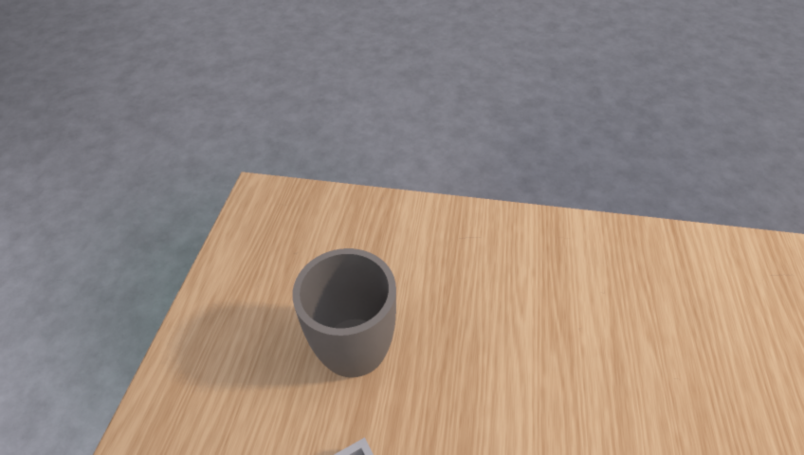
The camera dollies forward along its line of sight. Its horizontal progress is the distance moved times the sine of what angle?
Around 40 deg
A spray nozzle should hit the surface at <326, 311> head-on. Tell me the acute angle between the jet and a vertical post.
Around 81 deg
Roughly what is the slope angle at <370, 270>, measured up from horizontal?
Around 89 deg
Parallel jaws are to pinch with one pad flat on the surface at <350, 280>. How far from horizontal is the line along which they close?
Around 3 deg
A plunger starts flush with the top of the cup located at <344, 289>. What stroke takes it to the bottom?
Around 60 mm
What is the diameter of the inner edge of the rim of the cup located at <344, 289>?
Around 46 mm
